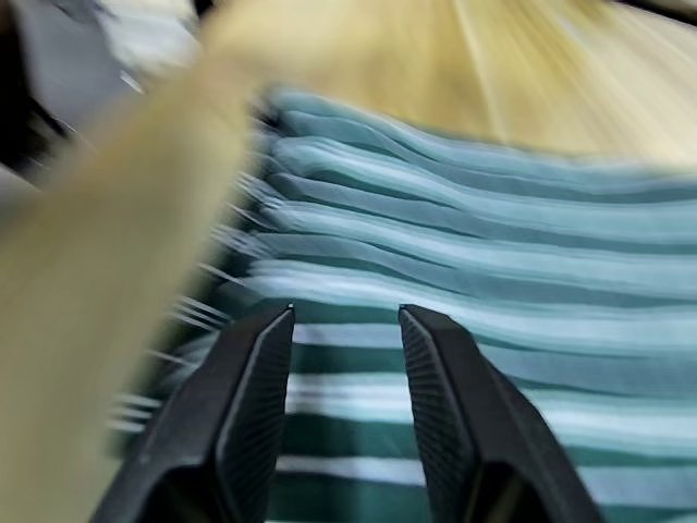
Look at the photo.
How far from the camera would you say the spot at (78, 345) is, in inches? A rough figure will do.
About 5 inches
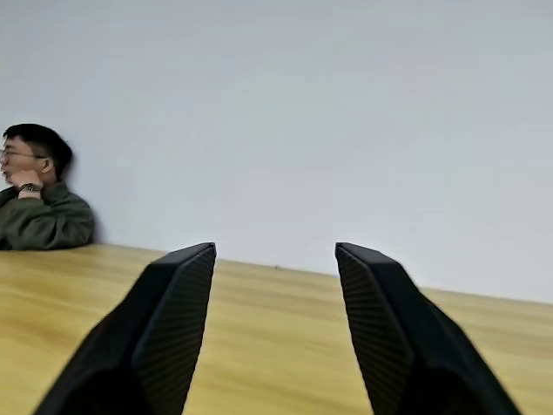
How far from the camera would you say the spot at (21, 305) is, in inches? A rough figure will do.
About 17 inches
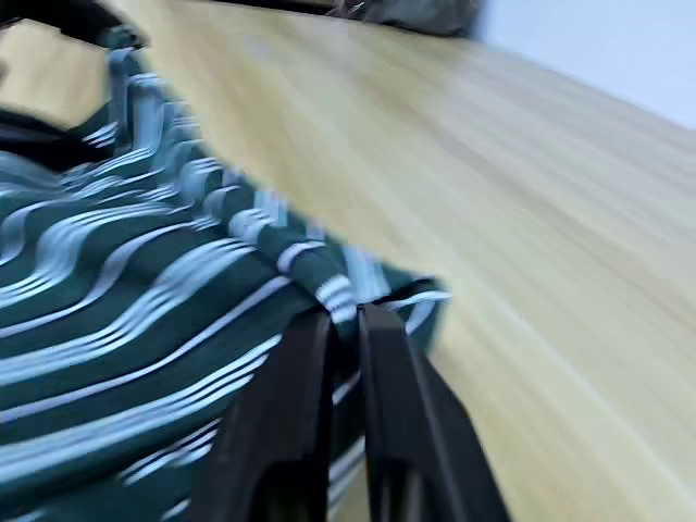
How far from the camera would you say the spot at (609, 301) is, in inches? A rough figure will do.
About 8 inches
